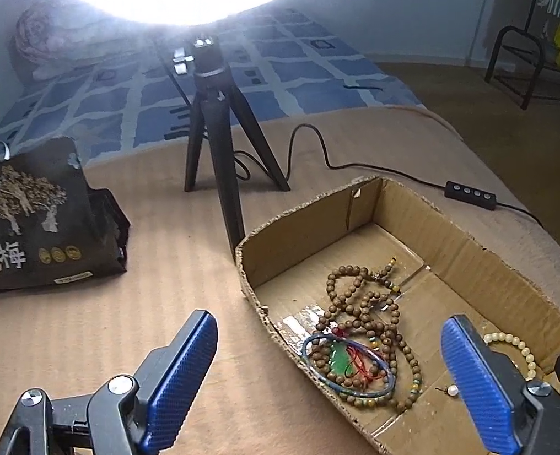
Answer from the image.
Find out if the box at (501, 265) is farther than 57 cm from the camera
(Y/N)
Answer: N.
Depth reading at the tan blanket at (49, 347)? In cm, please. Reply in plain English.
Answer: That's 25.3 cm.
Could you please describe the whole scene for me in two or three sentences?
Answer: A gripper is reaching over a bed-like surface with a tan cover and a blue patterned cloth farther back. An open cardboard box holding beaded strings and bracelets sits on the right, while a dark printed bag lies on the left. A black tripod with a bright light stands between them, with a cable running off to the right.
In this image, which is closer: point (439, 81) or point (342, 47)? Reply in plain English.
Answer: Closer: point (342, 47)
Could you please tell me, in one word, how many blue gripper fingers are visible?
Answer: Two
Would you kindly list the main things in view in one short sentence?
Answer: I can see an open cardboard box with beaded jewellery, a black tripod with a bright light, a dark printed bag, a cable with a small controller, and two gripper fingers.
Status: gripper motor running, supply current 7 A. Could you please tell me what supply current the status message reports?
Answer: It reports 7 A.
